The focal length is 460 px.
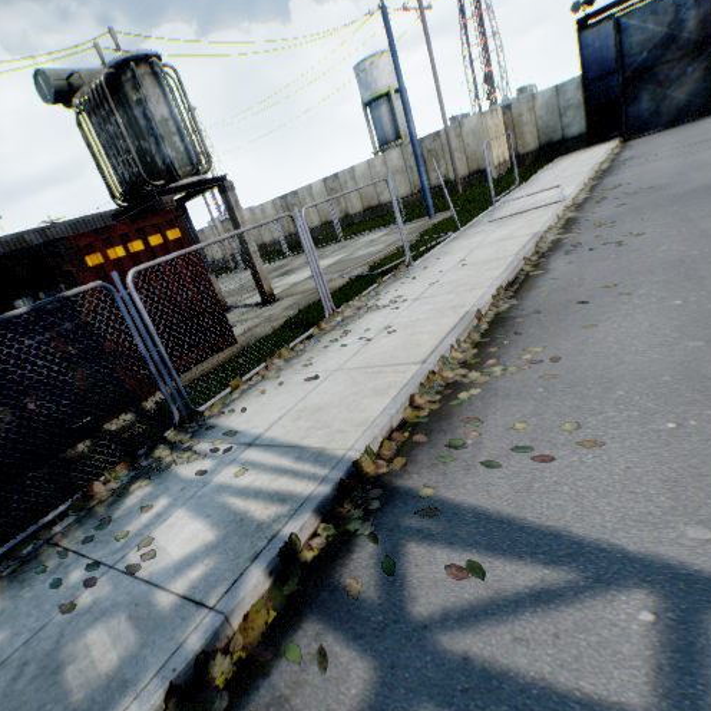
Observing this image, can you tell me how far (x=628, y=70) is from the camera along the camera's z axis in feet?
85.5

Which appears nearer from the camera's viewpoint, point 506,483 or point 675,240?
point 506,483

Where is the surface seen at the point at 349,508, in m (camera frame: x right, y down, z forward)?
(-0.06, 1.29, 3.77)

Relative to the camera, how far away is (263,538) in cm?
340

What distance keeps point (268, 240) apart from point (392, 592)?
3688 centimetres

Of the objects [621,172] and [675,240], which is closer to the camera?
[675,240]

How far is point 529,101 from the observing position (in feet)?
93.3

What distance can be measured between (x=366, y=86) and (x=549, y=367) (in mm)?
48449

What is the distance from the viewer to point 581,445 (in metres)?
3.71

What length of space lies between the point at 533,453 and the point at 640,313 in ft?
9.68

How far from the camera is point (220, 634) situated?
8.98 feet

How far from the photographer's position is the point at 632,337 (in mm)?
5167

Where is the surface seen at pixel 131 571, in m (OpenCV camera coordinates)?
(-1.77, 1.71, 3.35)

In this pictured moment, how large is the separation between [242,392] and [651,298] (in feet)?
18.1

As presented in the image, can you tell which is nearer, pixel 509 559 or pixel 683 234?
pixel 509 559

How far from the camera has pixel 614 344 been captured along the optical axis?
5140mm

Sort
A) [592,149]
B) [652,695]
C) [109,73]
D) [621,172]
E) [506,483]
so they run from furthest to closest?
[592,149] → [621,172] → [109,73] → [506,483] → [652,695]

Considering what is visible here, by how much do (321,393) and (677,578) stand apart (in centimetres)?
403

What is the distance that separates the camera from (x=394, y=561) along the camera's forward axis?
3.09 meters

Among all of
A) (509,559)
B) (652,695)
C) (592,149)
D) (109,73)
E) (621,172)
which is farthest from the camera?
(592,149)

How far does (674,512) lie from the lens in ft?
9.40

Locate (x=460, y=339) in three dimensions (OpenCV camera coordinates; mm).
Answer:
(1406, -192, 6423)

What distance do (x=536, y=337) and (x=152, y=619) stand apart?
5.13 m
